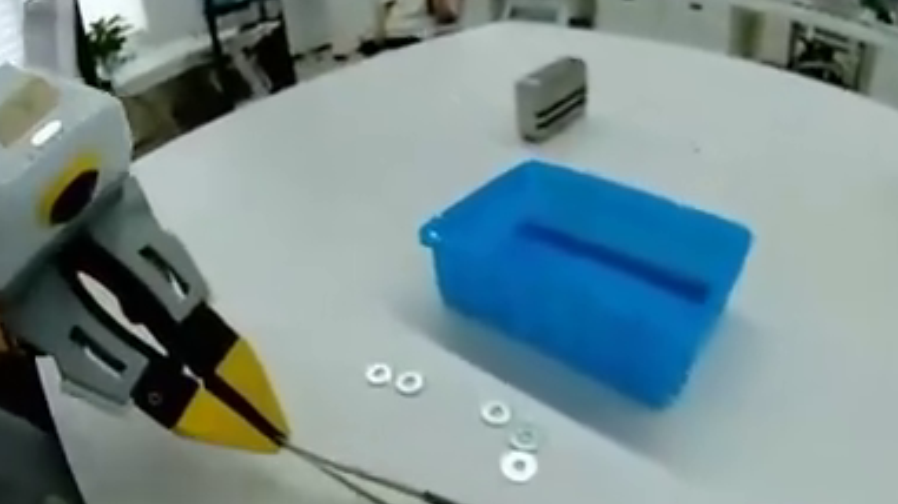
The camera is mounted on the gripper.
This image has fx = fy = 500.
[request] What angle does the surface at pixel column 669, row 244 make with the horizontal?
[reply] about 81°
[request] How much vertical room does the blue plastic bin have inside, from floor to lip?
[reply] about 4.9 centimeters
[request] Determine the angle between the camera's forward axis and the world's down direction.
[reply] about 55°
